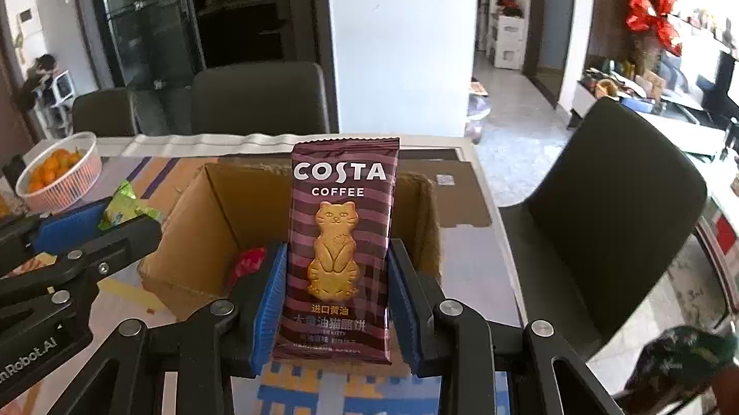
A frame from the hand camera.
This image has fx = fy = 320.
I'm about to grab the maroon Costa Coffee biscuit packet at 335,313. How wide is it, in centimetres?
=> About 3.6 centimetres across.
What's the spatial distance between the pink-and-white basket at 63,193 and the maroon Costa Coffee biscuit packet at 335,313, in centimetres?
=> Close to 68.7 centimetres.
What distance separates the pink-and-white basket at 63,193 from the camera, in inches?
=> The pink-and-white basket at 63,193 sits about 19.0 inches away.
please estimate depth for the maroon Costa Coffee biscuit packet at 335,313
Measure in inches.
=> Roughly 4.1 inches.
